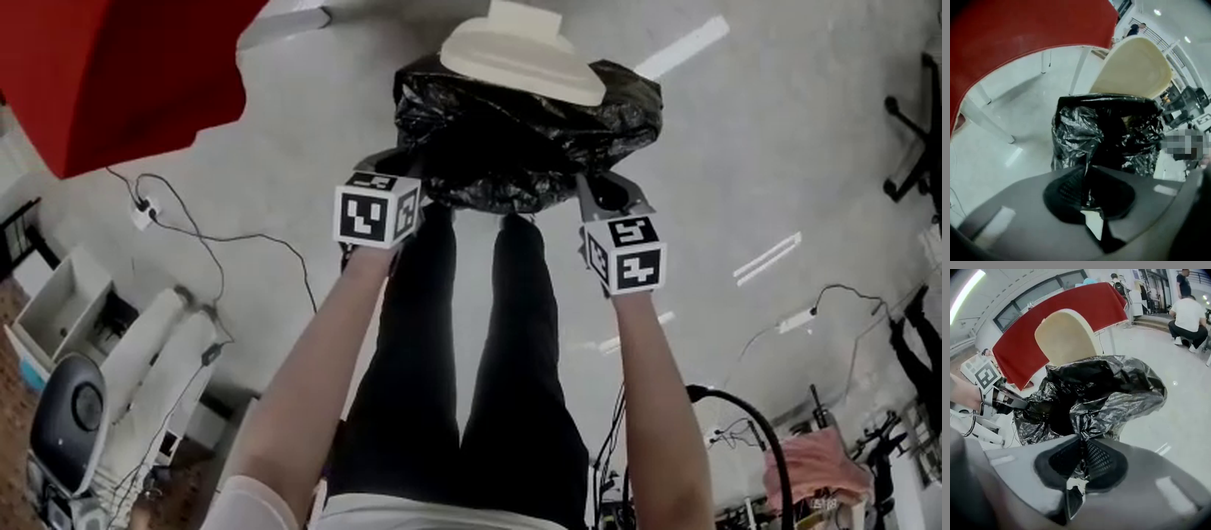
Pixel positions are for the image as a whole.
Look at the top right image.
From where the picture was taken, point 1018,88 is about 612 mm away.
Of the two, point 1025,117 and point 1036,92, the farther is point 1036,92.
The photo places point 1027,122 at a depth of 549 mm.
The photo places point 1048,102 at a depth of 675 mm.
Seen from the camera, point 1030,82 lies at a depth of 681 mm.
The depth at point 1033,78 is 712 mm.
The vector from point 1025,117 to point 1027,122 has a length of 52 mm.
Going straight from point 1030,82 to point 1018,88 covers 143 mm.
